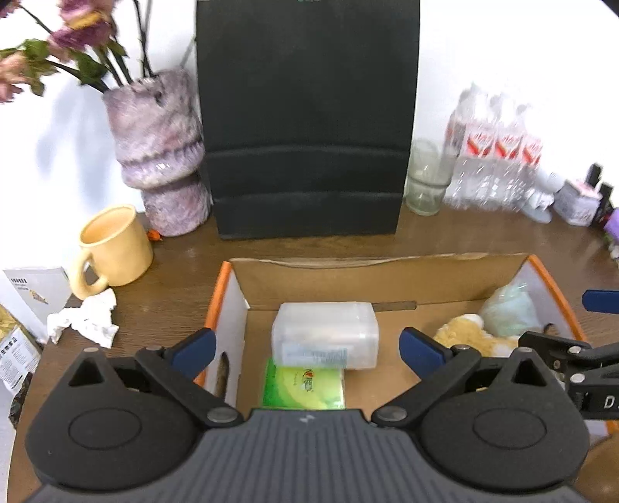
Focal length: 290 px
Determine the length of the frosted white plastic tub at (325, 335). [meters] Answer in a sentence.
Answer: The longest measurement of the frosted white plastic tub at (325, 335) is around 0.088 meters.
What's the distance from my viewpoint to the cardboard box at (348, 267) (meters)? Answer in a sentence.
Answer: The camera sees the cardboard box at (348, 267) at a depth of 0.267 meters.
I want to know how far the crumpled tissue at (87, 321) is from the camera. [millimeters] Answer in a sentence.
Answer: The camera is separated from the crumpled tissue at (87, 321) by 270 millimeters.
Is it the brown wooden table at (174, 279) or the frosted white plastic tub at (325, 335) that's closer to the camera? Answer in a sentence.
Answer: The brown wooden table at (174, 279) and the frosted white plastic tub at (325, 335) differ in depth, and the closer of them is the frosted white plastic tub.
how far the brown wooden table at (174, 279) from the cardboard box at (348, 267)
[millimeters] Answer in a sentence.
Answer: The Euclidean distance from the brown wooden table at (174, 279) to the cardboard box at (348, 267) measures 227 millimeters.
